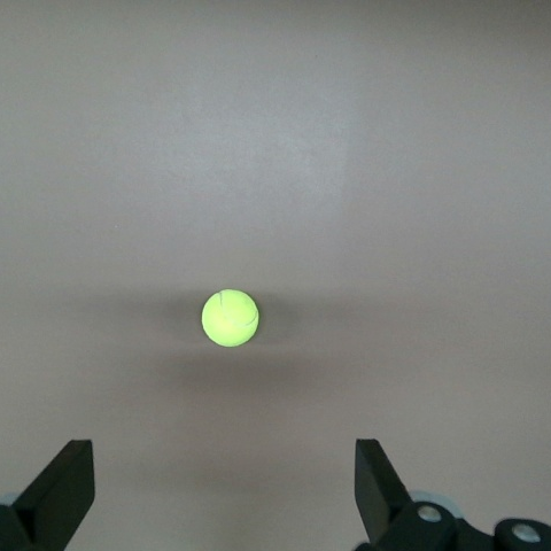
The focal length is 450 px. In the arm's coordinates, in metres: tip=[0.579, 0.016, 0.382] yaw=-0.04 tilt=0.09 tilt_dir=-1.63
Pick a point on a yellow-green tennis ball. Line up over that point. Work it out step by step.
Yellow-green tennis ball: pixel (231, 310)
Spot straight below the gripper: (246, 277)
Gap right in the image ≈ -0.014 m
Gap up in the image ≈ -0.022 m
Image right, in the arm's axes = (cos(yaw), sin(yaw)) = (cos(-0.04), sin(-0.04)) = (0.999, -0.040)
Image up, in the arm's axes = (-sin(yaw), cos(yaw)) = (0.040, 0.999)
Move = gap right · image right + gap up · image up = -0.014 · (0.999, -0.040) + (-0.022) · (0.040, 0.999) = (-0.015, -0.021) m
Target = tip + move = (0.579, 0.016) + (-0.015, -0.021) = (0.564, -0.005) m
Length of the move = √((-0.015)² + (-0.021)²) = 0.026 m
Lined up before the move (within 0.02 m)? 0.026 ≥ 0.02, so no
